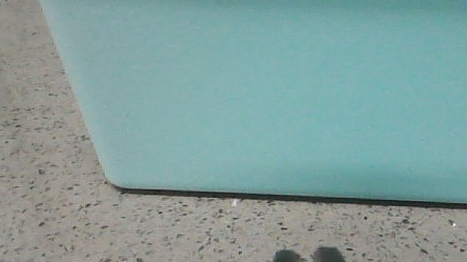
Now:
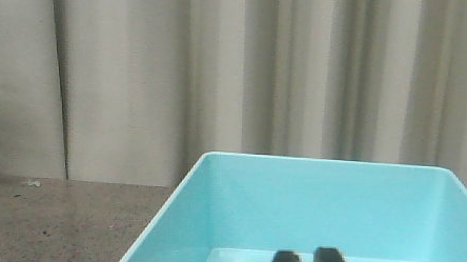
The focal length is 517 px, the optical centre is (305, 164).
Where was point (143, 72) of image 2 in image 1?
out of view
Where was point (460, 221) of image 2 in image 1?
out of view
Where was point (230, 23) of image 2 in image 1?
out of view
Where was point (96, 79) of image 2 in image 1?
out of view
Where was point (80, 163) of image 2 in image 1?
out of view
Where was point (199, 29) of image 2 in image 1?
out of view
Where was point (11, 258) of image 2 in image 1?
out of view
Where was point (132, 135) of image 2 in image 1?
out of view
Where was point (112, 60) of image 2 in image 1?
out of view
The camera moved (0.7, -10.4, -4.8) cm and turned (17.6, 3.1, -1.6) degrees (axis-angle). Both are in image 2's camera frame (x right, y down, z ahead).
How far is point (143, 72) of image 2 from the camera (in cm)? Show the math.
Same point in image 1: out of view, so can't triangulate
Depth ≈ 65.0 cm
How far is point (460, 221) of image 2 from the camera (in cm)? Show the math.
Same point in image 1: out of view, so can't triangulate
Depth ≈ 43.5 cm
